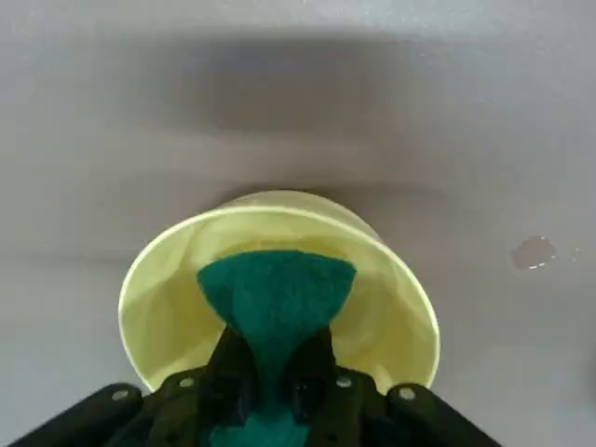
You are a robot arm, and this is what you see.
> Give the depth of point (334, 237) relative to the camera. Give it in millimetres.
155 millimetres
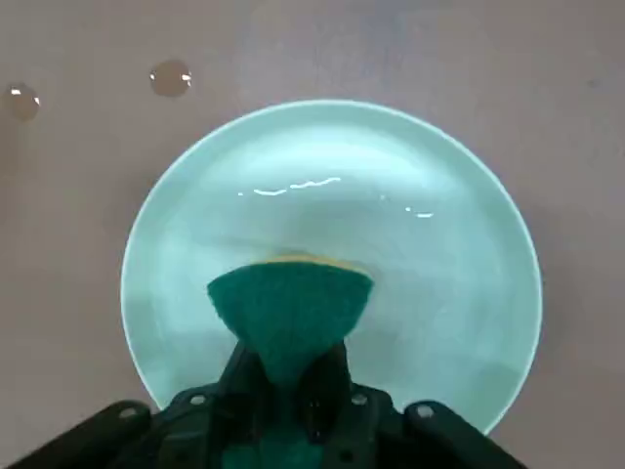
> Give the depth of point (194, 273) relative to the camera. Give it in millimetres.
181 millimetres
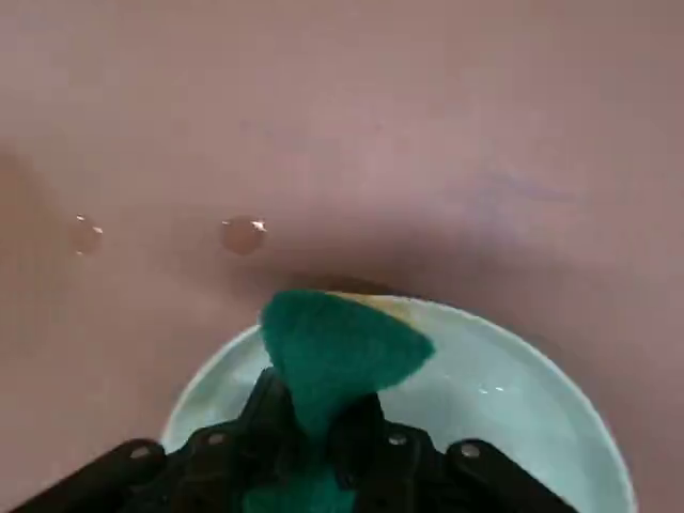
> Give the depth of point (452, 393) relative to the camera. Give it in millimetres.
164 millimetres
